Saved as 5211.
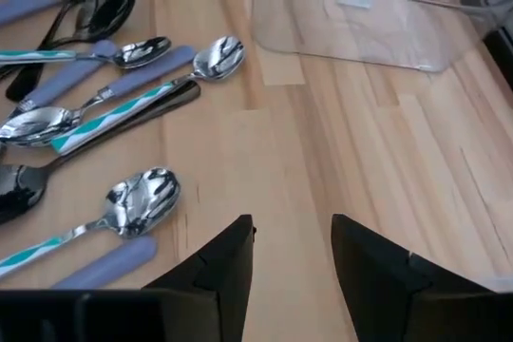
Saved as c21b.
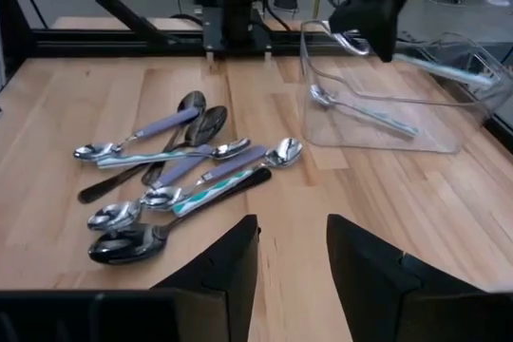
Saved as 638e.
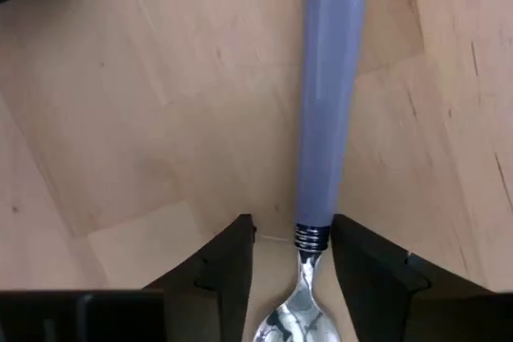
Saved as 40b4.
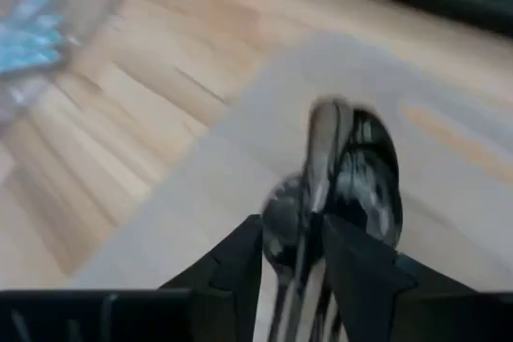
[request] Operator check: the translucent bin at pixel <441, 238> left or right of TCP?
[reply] right
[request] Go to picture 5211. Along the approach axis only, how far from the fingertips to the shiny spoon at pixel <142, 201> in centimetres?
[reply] 9.5
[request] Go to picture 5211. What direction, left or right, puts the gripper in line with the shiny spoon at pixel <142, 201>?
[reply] left
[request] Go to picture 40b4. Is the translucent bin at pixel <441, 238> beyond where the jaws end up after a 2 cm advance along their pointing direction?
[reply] Yep
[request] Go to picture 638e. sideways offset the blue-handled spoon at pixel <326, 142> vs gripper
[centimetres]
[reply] right 0.7
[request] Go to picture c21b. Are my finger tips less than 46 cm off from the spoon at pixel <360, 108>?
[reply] Yep
